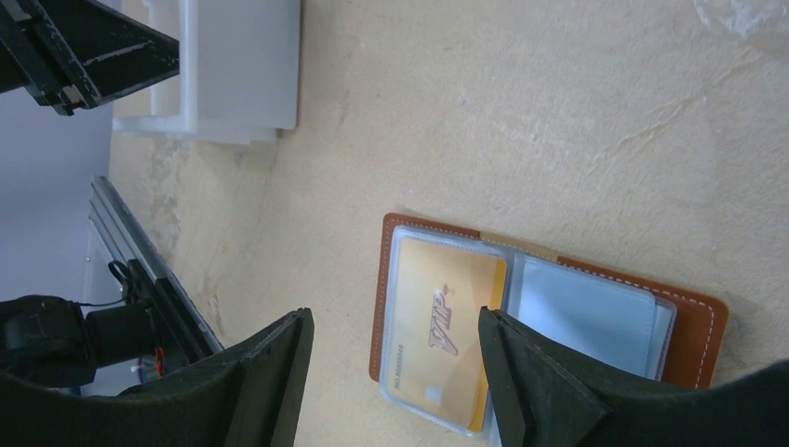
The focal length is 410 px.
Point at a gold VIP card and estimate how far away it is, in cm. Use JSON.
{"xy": [447, 278], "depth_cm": 18.9}
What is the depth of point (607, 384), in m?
0.067
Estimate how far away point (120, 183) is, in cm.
55.7
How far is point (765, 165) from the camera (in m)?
0.130
